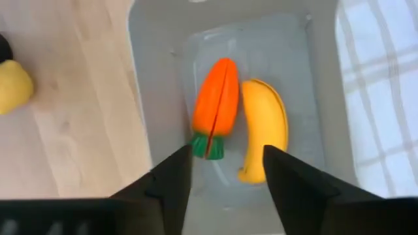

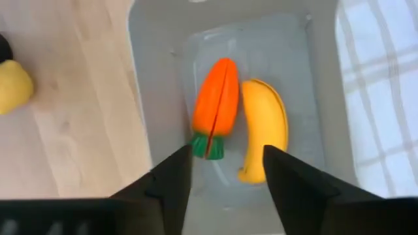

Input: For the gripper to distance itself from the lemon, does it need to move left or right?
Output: Right
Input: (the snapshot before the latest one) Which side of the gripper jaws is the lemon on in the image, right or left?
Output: Left
